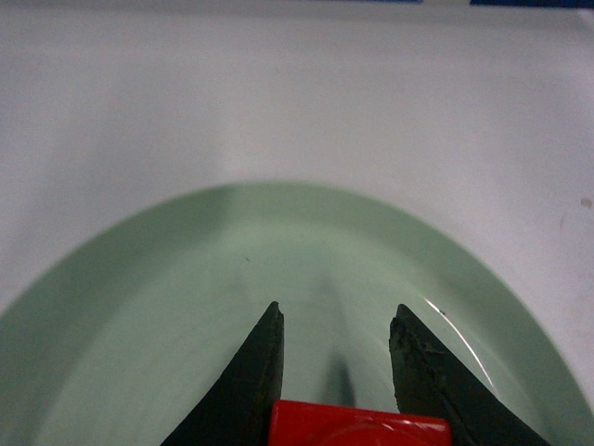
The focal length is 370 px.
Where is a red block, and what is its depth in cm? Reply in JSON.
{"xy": [358, 429], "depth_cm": 6.4}
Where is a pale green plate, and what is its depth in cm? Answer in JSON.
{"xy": [139, 306], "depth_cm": 12.3}
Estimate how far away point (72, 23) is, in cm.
22.5
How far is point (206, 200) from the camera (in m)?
0.137
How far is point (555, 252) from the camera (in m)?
0.152
